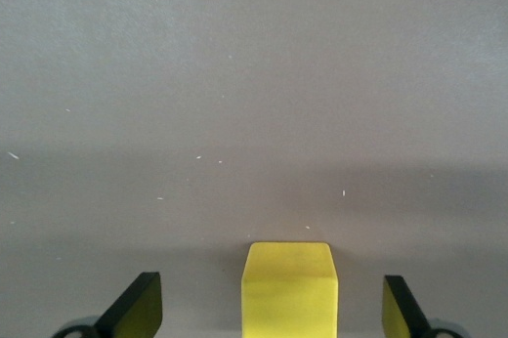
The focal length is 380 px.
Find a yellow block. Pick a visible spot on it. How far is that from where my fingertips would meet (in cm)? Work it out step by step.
Where the fingertips would meet: at (275, 284), depth ≈ 16.4 cm
Yellow block: at (290, 284), depth ≈ 18.6 cm
Ahead = object depth - fingertip depth = 18.6 - 16.4 = 2.2 cm
Right of the fingertips ≈ 0.6 cm
Down from the fingertips ≈ 0.8 cm
Straight-line distance = √(ahead² + right² + down²) = √(2.2² + 0.6² + 0.8²) = 2.4 cm
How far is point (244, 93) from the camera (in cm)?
22.3
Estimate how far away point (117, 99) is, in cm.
22.1
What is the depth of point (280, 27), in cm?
21.8
